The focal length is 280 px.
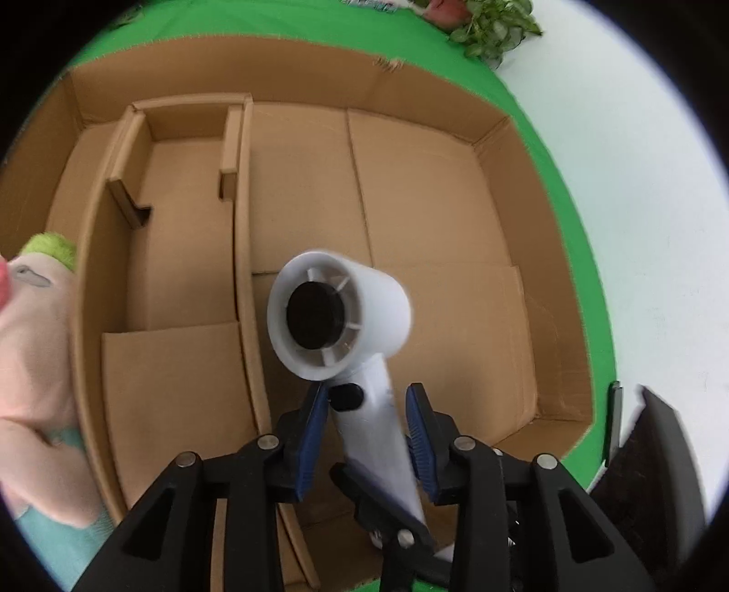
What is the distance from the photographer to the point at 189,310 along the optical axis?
0.371 feet

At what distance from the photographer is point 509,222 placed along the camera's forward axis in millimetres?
267

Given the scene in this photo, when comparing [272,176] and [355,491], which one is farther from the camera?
[272,176]

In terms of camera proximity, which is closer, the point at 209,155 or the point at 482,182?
the point at 209,155

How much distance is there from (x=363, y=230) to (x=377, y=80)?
0.15 metres

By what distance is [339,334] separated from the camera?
3.90 inches

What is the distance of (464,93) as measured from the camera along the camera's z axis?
8.07 inches

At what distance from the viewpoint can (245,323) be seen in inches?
4.04

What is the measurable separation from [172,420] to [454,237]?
0.25 m

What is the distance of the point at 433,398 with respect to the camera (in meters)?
0.20

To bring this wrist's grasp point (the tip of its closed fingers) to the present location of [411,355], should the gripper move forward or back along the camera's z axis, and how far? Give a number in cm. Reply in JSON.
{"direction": "forward", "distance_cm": 6.9}

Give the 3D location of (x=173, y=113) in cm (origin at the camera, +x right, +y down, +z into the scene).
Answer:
(-11.1, -11.7, 9.9)

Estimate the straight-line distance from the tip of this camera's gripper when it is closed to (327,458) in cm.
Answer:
7.0

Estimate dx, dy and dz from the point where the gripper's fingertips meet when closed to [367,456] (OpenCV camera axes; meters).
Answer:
(0.001, 0.025, -0.023)

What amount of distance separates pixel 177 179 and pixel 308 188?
0.10 m

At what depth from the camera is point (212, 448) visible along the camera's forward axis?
0.10m

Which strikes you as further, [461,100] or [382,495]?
[461,100]

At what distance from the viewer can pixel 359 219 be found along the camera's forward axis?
204mm

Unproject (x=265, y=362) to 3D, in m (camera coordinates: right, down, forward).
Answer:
(-0.060, 0.028, 0.156)

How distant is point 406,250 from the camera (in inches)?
8.46

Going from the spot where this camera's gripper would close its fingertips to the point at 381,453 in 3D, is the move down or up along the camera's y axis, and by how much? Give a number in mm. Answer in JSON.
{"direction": "down", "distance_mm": 23}

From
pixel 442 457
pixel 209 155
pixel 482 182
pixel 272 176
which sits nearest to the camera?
pixel 442 457

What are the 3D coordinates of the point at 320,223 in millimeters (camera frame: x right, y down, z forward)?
(-33, -65, 189)

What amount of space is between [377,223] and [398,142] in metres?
0.10

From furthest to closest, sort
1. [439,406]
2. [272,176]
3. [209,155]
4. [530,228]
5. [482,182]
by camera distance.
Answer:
[482,182], [530,228], [439,406], [272,176], [209,155]

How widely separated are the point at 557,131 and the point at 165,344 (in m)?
0.82

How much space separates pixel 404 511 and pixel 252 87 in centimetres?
30.8
